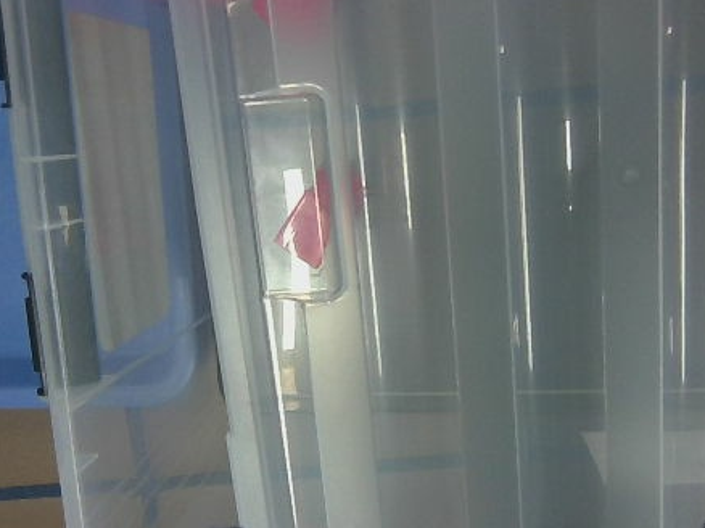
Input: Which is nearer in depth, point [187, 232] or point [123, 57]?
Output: Point [123, 57]
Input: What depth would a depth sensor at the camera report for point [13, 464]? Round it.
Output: About 52cm
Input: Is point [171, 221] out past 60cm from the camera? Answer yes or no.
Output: No
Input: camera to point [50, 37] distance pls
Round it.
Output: About 30cm
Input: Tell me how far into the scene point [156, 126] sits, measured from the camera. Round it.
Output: About 40cm
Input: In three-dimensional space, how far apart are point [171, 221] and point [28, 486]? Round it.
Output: About 24cm
